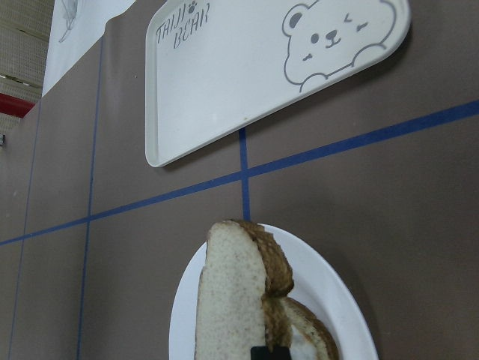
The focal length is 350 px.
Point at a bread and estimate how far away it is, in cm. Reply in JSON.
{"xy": [245, 310], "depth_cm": 15.2}
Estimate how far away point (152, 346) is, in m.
0.44
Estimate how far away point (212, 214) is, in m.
0.40
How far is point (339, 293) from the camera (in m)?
0.25
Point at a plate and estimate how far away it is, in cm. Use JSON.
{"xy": [319, 288], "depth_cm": 26.6}
